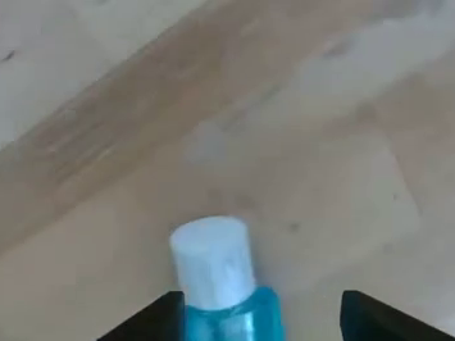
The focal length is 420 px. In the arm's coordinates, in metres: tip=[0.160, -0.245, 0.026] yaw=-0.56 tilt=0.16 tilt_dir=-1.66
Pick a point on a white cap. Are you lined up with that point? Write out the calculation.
White cap: pixel (214, 263)
Where the gripper would land: (247, 250)
Error right in the image ≈ -0.010 m
Error up in the image ≈ -0.003 m
Image right, in the arm's axes = (cos(yaw), sin(yaw)) = (cos(-0.56), sin(-0.56)) = (0.847, -0.531)
Image up, in the arm's axes = (-sin(yaw), cos(yaw)) = (0.531, 0.847)
Move = error right × image right + error up × image up = -0.010 × (0.847, -0.531) + (-0.003) × (0.531, 0.847) = (-0.010, 0.003) m
Goal = tip + move = (0.160, -0.245) + (-0.010, 0.003) = (0.150, -0.242) m
Length of the move = √((-0.010)² + 0.003²) = 0.010 m
Lined up (within 0.02 m)? 0.010 < 0.02, so yes
